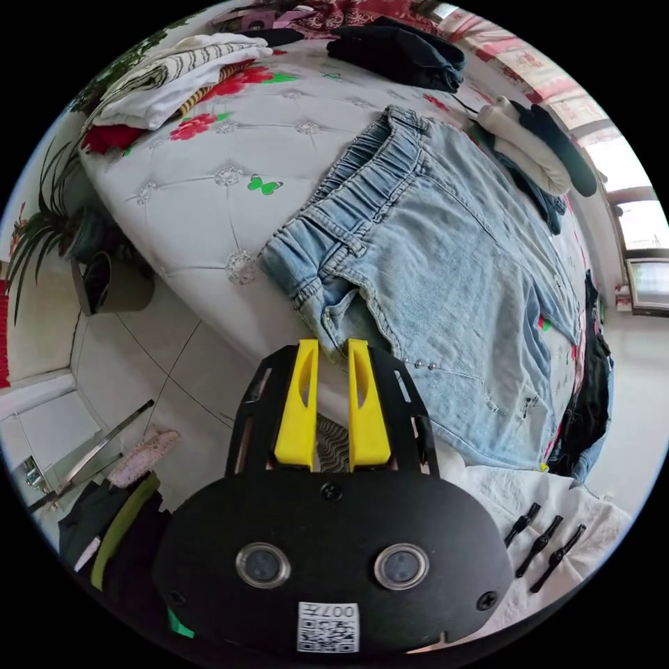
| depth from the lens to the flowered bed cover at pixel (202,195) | 13.3 centimetres. |
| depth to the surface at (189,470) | 65.4 centimetres. |
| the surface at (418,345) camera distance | 17.7 centimetres. |
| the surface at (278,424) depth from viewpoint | 7.0 centimetres. |
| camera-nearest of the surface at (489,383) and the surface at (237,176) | The surface at (237,176). |
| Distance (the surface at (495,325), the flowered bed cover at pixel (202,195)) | 36.8 centimetres. |
